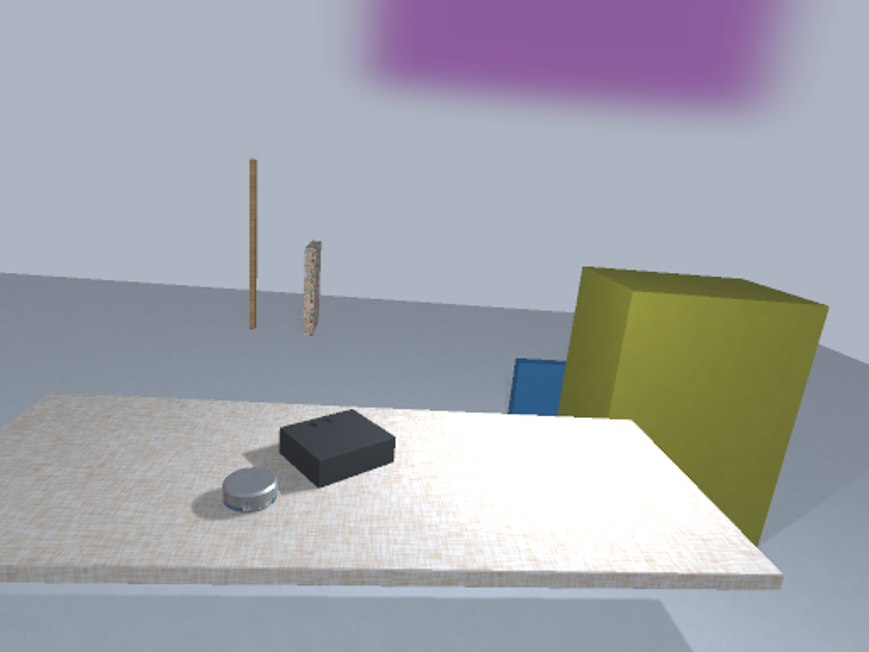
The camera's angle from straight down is 74 deg.
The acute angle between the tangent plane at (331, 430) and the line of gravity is 89 deg.
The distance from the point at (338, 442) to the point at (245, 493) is 8 inches.
